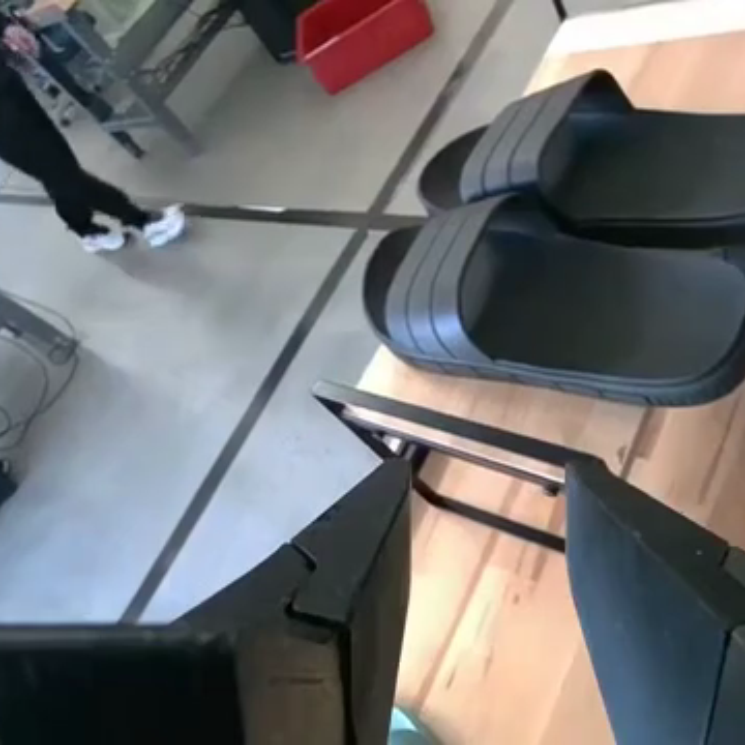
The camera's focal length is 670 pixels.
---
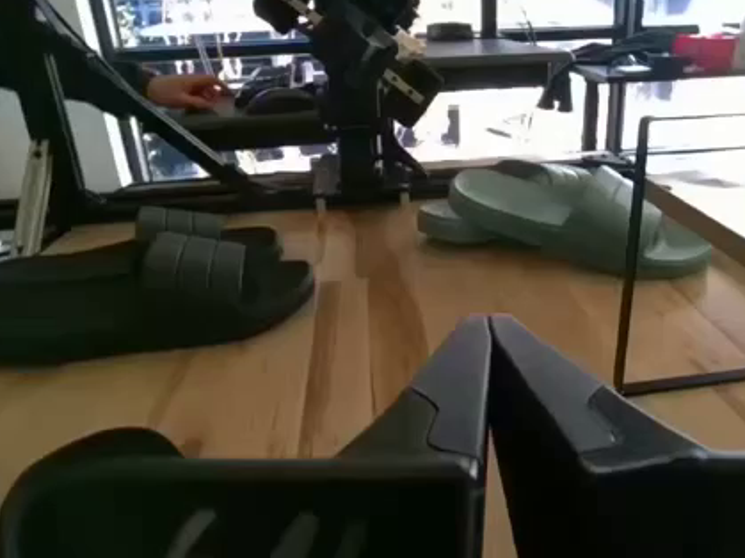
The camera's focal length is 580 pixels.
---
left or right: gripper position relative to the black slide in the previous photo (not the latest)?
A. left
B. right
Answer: A
